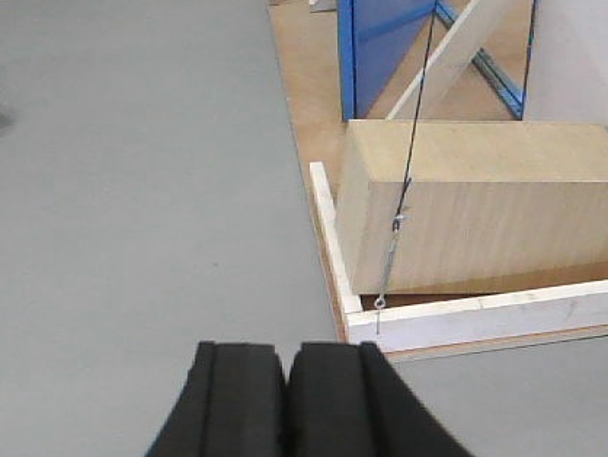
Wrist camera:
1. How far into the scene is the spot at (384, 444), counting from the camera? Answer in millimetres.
Approx. 101 mm
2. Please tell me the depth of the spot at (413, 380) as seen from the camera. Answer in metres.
Approx. 1.253 m
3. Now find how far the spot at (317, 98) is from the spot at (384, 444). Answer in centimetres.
Approx. 206.5 cm
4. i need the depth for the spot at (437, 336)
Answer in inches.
Approx. 50.2 in
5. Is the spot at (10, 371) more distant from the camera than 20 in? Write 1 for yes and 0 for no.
1
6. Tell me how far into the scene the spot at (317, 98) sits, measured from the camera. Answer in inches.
Approx. 83.6 in
